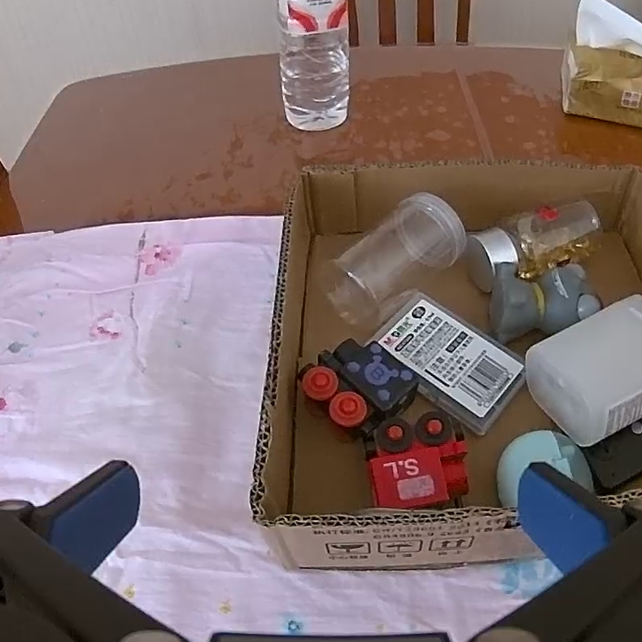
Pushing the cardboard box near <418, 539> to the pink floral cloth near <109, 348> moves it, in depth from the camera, farther
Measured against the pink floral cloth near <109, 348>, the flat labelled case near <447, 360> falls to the right in the image.
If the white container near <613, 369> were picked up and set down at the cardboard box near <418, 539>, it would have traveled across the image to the left.
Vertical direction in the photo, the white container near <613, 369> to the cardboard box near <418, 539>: down.
